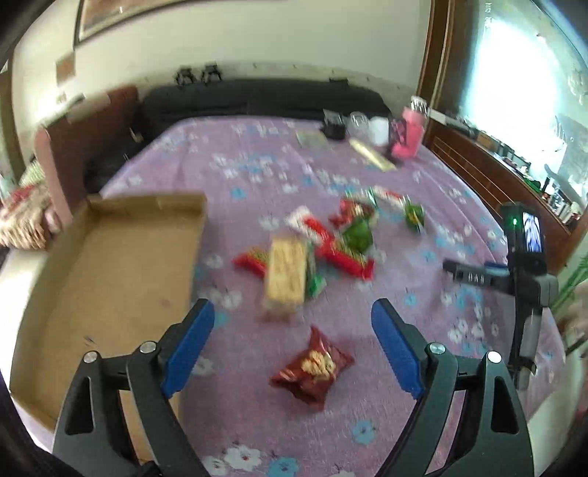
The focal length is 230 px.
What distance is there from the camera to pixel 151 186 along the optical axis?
331mm

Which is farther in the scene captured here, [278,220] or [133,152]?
[133,152]

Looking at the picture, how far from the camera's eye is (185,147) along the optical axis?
1.516ft

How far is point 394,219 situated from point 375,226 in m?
0.05

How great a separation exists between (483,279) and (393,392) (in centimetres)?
16.0

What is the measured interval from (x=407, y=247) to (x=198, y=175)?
1.197 ft

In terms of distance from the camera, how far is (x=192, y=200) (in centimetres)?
26.8

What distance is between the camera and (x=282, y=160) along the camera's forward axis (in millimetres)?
436

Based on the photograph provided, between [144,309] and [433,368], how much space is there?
0.741ft

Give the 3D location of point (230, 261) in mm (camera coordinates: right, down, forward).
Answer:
(-67, 21, 244)

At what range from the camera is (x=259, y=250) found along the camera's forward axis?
24.0 centimetres

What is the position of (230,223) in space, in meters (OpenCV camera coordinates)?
(-0.080, -0.025, 0.290)

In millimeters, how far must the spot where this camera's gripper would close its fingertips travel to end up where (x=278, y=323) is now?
78

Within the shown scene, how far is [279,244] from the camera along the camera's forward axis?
228 millimetres

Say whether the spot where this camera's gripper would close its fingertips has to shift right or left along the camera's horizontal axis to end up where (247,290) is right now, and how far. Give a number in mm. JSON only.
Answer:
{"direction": "left", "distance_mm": 44}

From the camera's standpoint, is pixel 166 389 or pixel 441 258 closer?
pixel 166 389

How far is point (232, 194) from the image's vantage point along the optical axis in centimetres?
33.7

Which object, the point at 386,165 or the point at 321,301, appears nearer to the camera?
the point at 321,301

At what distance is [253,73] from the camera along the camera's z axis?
1.29 meters

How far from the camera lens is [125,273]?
0.20 metres

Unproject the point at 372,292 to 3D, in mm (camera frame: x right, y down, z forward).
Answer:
(88, 56, 231)

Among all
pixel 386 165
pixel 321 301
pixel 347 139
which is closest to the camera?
pixel 321 301

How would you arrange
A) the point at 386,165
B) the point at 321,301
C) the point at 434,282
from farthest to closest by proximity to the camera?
the point at 386,165, the point at 434,282, the point at 321,301

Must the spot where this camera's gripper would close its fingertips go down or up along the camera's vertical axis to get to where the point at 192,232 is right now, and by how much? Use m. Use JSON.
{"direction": "up", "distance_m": 0.047}

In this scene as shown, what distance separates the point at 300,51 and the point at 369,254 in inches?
65.80

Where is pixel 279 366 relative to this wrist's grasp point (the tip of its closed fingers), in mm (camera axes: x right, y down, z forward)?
(-10, 68, 36)

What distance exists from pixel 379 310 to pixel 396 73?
202.8 cm
